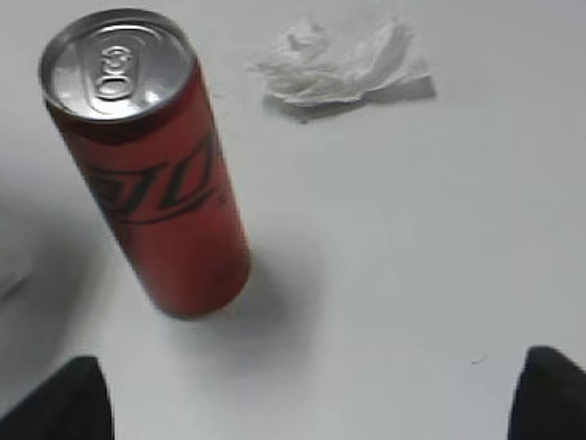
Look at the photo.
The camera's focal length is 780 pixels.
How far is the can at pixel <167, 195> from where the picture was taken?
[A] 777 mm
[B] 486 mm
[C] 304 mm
C
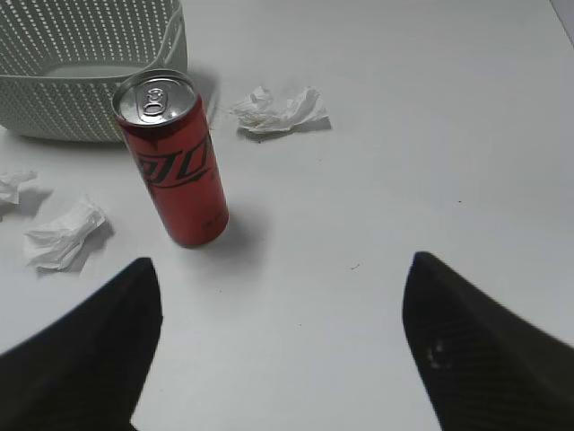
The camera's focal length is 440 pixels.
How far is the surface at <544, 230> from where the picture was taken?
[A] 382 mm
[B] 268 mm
A
